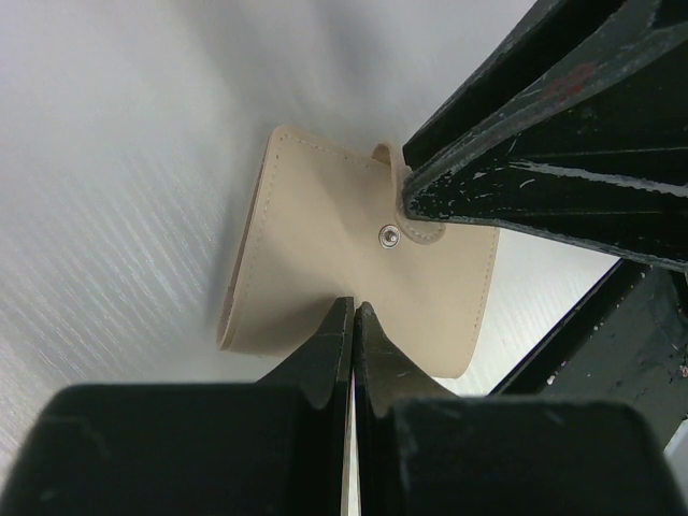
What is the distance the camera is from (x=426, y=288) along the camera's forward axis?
163 millimetres

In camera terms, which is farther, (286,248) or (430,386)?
(286,248)

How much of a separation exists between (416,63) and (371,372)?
140 mm

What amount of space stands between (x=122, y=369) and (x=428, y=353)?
10.9 centimetres

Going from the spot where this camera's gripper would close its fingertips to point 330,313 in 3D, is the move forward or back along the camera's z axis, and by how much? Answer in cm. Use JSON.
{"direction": "back", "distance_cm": 2.1}

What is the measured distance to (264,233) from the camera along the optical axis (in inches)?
5.30

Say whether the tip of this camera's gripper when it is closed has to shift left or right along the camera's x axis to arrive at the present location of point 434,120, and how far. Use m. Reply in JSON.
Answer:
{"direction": "right", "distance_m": 0.025}

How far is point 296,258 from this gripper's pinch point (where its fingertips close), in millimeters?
28

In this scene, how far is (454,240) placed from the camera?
0.166 metres

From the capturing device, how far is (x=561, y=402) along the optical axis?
0.033 m

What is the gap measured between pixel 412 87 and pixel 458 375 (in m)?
0.121

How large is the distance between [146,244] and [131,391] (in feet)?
0.356

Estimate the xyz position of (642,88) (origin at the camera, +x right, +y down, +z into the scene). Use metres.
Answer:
(0.059, -0.034, 0.083)

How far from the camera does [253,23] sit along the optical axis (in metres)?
0.142

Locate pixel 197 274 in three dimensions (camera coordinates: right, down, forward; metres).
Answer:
(-0.050, 0.005, 0.139)

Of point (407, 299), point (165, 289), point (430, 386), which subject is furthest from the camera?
point (407, 299)

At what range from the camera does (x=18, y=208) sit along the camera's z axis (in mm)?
115

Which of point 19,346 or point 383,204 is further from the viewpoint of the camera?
point 383,204

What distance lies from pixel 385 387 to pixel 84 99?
0.387ft

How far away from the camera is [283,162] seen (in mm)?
136

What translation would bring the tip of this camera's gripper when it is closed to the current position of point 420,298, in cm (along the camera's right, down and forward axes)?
(2.7, -0.4, 1.3)

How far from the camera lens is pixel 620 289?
0.839ft

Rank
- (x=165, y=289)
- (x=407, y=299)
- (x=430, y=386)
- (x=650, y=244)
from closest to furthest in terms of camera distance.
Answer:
(x=430, y=386)
(x=650, y=244)
(x=165, y=289)
(x=407, y=299)

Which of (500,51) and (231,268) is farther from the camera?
(231,268)

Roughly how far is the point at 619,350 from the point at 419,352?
165 mm

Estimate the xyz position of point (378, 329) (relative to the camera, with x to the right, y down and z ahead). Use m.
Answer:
(0.008, 0.019, 0.115)

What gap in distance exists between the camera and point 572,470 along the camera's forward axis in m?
0.030
